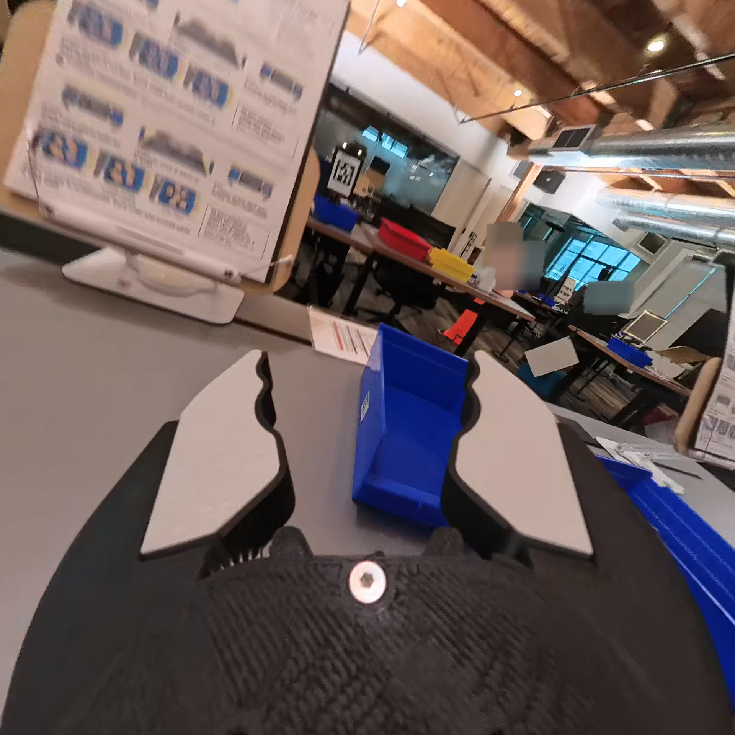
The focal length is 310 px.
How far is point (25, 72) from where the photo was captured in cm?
33.2

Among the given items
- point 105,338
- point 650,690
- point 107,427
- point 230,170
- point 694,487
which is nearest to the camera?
point 650,690

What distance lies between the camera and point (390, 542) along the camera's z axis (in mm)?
310

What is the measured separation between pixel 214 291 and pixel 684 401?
12.855ft

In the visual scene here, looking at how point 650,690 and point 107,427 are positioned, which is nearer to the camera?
point 650,690

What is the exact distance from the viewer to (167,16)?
369 millimetres

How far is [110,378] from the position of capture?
0.33 meters

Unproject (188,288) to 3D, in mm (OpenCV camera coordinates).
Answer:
(-304, -135, 525)

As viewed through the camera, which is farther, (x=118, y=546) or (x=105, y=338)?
(x=105, y=338)

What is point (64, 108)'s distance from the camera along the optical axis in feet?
1.14

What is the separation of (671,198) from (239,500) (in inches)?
293.85

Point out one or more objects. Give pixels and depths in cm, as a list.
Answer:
- small blue bin [405, 429]: 48.1 cm
- larger blue bin [692, 544]: 51.5 cm
- instruction board [171, 131]: 38.2 cm
- grey table [99, 397]: 30.1 cm
- white printed sheet [342, 338]: 64.9 cm

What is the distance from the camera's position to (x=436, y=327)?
3736 mm

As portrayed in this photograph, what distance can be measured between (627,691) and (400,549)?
304 millimetres

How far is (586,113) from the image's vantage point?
4643 millimetres

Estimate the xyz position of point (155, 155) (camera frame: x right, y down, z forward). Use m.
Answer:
(-0.261, -0.260, 0.380)

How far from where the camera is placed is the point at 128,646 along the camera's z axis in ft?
0.14

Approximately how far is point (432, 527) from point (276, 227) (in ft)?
1.44
